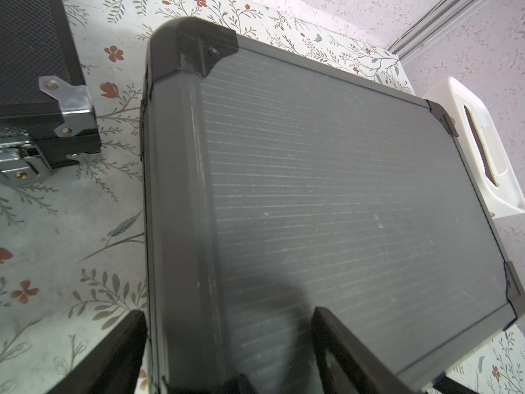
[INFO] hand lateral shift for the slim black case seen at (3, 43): left 12.3 centimetres
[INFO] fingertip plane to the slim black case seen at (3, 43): 7.7 centimetres
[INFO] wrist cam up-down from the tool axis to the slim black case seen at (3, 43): up 10.3 centimetres
